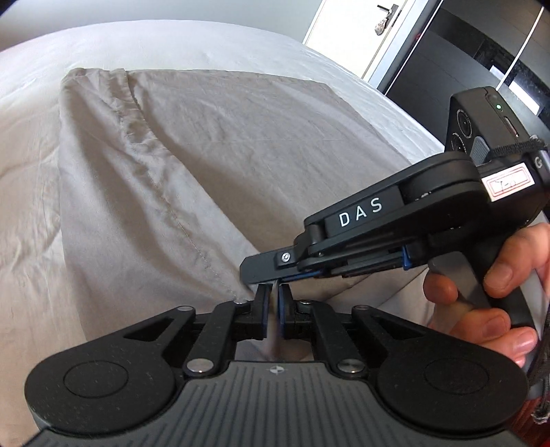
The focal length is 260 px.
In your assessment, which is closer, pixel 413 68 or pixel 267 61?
pixel 267 61

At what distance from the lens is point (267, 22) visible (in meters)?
1.705

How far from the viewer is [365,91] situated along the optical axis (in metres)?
0.875

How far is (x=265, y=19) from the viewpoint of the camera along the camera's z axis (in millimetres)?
1663

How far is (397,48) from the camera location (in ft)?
4.739

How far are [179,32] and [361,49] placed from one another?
1.654 meters

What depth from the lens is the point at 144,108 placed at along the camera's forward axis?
33.3cm

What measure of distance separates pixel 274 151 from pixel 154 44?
0.567 m

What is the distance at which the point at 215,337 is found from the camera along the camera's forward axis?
2.91 inches

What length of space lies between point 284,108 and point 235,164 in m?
0.243

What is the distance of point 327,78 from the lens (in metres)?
0.784

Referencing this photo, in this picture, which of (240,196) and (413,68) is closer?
(240,196)

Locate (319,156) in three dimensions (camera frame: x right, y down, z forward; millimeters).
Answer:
(73, -123, 424)

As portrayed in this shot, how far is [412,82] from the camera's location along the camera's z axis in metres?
1.517

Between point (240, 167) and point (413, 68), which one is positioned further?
point (413, 68)

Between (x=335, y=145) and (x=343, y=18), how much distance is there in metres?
2.121

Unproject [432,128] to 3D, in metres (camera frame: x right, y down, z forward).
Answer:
(1.151, -0.736, 1.522)

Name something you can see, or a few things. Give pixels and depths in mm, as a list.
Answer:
- grey pillowcase [213, 144]: 337 mm
- white bed [206, 48]: 612 mm
